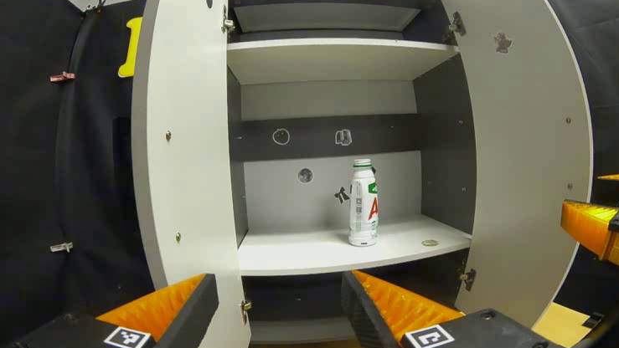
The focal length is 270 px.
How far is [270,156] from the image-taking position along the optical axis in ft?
2.413

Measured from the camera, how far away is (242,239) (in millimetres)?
633

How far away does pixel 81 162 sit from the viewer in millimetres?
704

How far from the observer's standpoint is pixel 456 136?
0.570m

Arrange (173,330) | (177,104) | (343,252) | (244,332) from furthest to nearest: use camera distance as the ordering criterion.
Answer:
(343,252) → (244,332) → (177,104) → (173,330)

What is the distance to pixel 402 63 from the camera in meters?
0.589

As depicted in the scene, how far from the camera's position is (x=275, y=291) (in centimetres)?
72.9

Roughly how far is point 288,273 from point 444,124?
542 millimetres

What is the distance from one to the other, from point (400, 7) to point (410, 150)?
1.541ft

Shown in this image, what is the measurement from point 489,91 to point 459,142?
180mm

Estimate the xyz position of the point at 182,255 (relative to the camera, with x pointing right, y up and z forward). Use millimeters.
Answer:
(-111, -86, 210)

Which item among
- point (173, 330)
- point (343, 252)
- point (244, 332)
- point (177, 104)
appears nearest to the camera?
point (173, 330)

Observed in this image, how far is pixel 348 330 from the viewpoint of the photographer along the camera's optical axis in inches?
21.06

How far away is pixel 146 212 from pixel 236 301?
0.319 m

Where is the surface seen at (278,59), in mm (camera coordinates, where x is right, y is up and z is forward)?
(-64, 283, 534)

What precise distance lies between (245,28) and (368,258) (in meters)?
0.744

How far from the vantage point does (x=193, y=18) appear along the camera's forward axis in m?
0.240

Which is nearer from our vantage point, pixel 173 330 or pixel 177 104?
pixel 173 330

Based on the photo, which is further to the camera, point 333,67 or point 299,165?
point 299,165

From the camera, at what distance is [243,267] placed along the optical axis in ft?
1.551

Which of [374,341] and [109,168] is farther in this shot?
[109,168]

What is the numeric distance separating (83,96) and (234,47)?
74.1 cm

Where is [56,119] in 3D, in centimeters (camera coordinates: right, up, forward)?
(-90.7, 20.1, 62.1)
